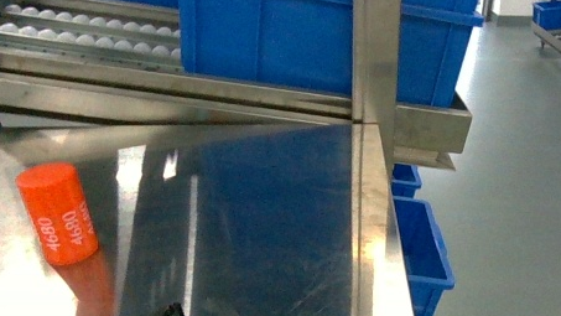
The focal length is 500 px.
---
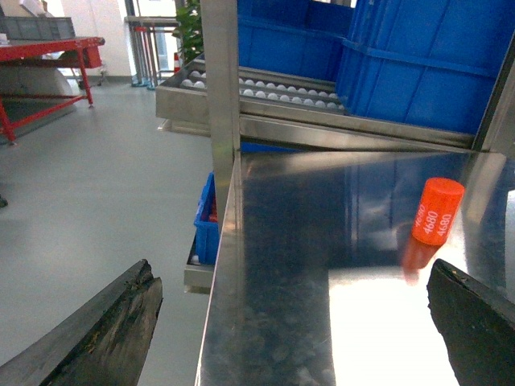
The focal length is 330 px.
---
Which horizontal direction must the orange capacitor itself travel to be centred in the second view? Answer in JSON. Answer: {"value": "left"}
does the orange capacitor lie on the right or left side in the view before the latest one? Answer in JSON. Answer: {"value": "left"}
